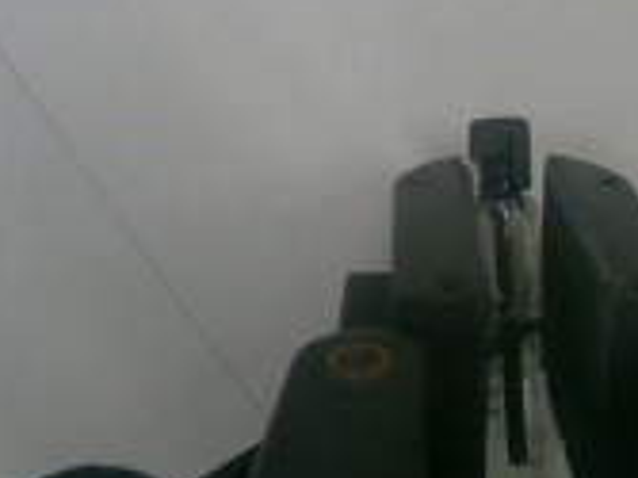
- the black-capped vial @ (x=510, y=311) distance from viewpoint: 3.6 inches
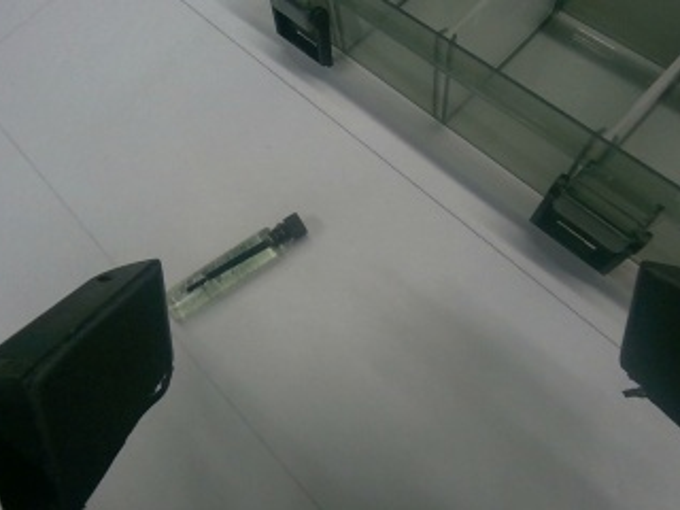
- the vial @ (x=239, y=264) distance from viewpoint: 6.0 inches
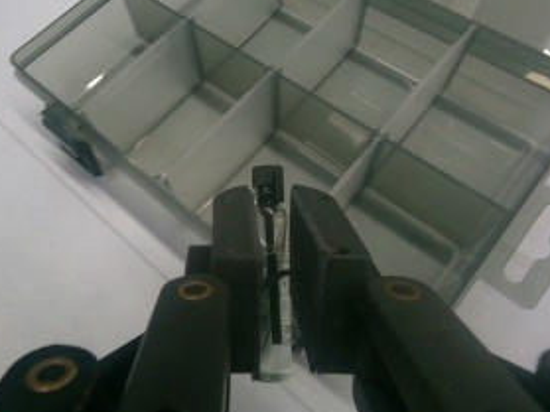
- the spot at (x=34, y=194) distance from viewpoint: 7.6 inches
